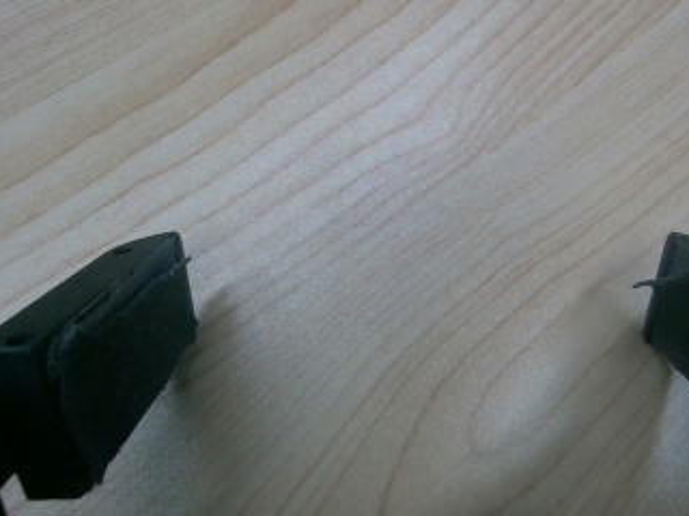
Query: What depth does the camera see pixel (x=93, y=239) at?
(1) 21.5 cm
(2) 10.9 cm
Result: 2
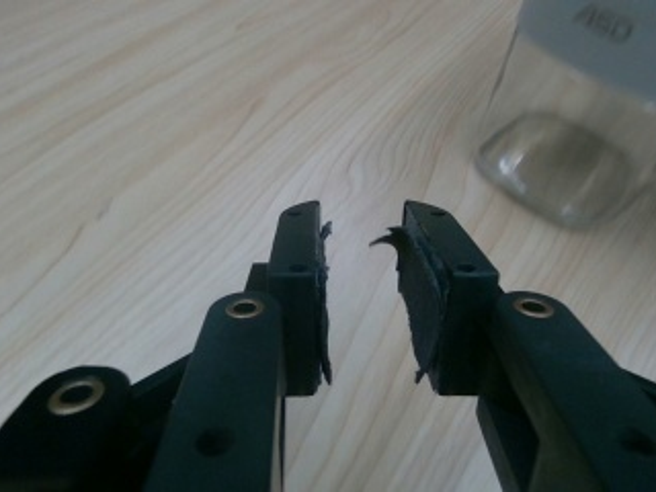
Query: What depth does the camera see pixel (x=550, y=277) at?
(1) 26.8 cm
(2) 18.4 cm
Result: 2
